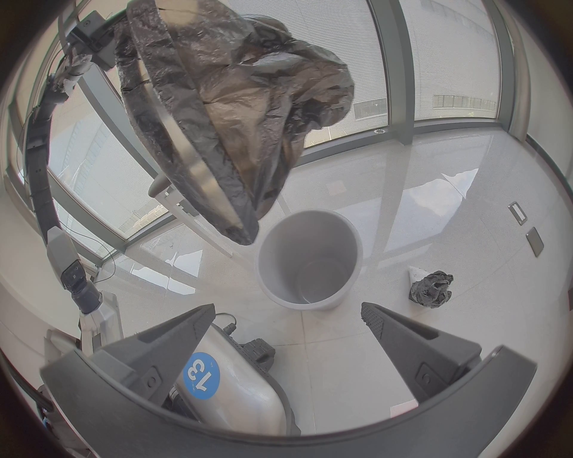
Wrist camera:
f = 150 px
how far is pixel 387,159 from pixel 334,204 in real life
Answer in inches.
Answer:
About 17.2 inches.
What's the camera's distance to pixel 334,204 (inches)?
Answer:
About 25.8 inches.
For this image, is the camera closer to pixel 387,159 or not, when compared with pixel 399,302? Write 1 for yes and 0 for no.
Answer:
0
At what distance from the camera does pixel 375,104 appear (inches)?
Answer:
About 26.9 inches.
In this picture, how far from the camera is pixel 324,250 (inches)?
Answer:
About 19.2 inches.
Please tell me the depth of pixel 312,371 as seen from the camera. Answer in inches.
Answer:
About 13.8 inches.
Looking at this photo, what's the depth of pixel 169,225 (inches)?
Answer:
About 45.8 inches.
